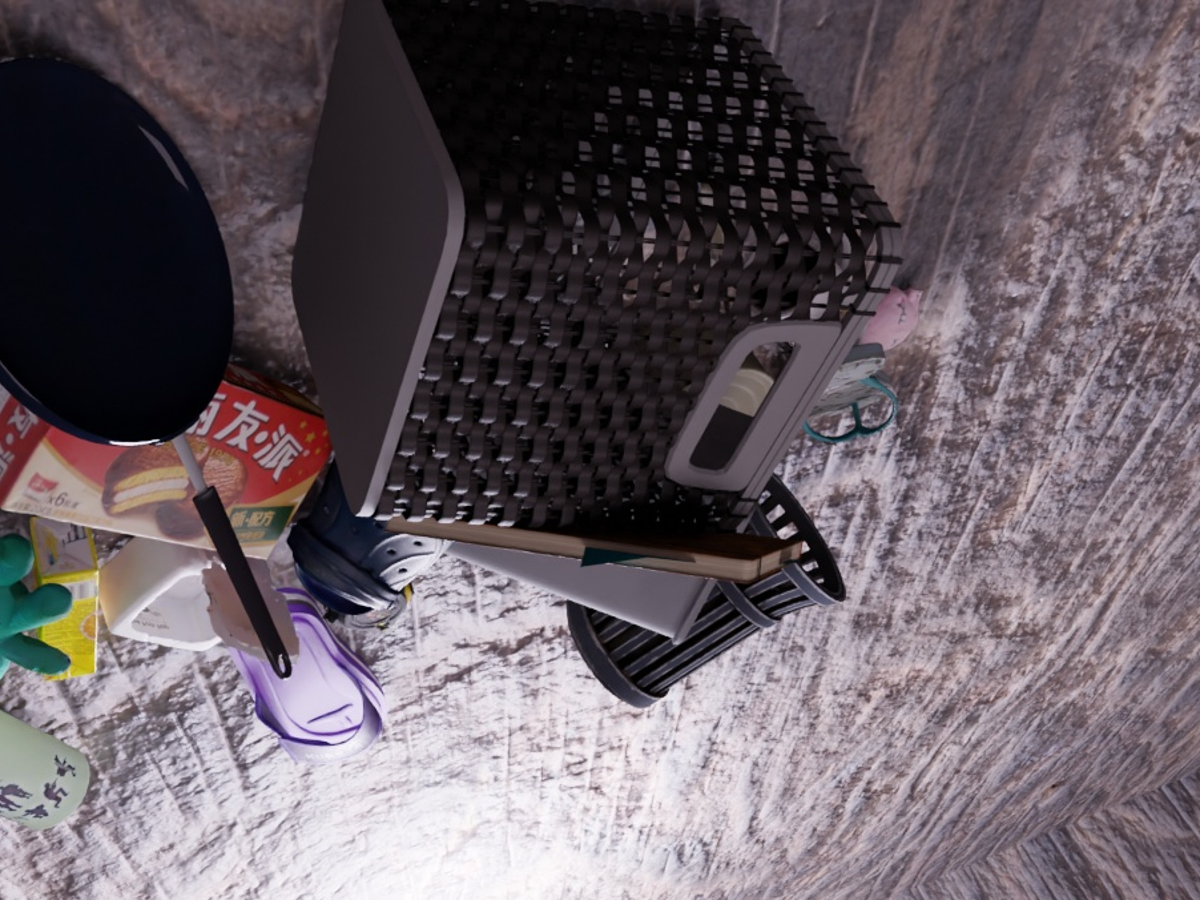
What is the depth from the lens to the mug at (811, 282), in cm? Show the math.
Opposite edges: (745, 268), (871, 268)
Real size across the view ≈ 10.0 cm
Size in the image = 871 - 745 = 126 px
Focal length ≈ 1220 px
Depth = focal length * real size / size in the image = 1220 * 10.0 / 126 = 96.8 cm
